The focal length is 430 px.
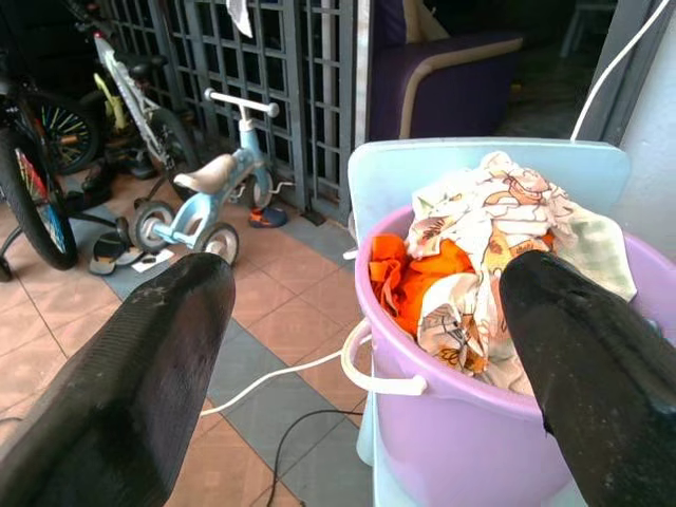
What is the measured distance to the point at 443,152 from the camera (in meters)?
0.57

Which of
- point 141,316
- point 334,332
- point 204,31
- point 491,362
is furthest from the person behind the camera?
point 204,31

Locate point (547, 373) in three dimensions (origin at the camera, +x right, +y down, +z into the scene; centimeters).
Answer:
(3.9, 2.3, 8.1)

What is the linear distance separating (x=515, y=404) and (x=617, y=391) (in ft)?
0.89

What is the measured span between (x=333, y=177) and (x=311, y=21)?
496mm

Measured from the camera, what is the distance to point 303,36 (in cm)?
132.5

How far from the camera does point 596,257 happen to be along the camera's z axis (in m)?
0.49

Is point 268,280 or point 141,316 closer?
point 141,316

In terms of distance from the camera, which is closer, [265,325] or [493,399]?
[493,399]

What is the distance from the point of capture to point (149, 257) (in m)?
1.41

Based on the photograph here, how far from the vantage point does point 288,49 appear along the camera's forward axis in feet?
4.38

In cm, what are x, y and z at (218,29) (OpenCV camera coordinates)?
(-45.3, -80.6, 154.4)

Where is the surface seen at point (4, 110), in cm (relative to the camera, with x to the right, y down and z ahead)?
(-101.1, -42.1, 127.1)

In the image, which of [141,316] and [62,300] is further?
[62,300]

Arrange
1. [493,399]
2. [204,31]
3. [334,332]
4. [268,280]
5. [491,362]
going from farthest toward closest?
[204,31]
[268,280]
[334,332]
[491,362]
[493,399]

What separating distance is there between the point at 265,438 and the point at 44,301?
817 millimetres

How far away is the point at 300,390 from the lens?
102.0 cm

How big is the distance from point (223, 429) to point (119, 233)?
31.19 inches

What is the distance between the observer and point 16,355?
3.589 feet

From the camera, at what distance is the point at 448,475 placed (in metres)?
0.44

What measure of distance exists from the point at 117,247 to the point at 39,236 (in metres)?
0.27

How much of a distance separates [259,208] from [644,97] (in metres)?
1.18

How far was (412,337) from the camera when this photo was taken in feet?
1.24
